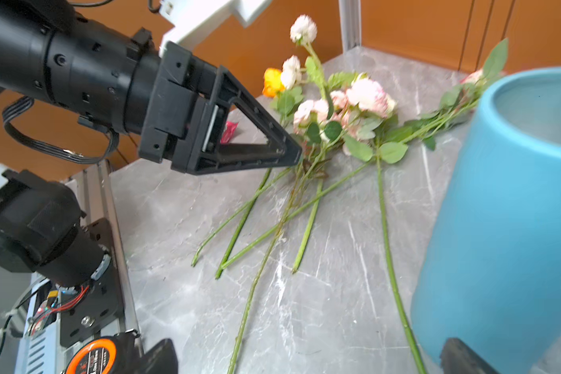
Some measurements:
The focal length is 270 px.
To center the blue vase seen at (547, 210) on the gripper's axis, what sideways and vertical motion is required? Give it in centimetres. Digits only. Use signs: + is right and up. [9.5, 3.6]
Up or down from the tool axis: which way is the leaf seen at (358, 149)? down
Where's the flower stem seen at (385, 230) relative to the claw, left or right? right
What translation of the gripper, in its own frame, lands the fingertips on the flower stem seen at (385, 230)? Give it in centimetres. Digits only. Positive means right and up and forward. [10.1, -9.9, 22.3]
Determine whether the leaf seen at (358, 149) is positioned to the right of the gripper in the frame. Yes
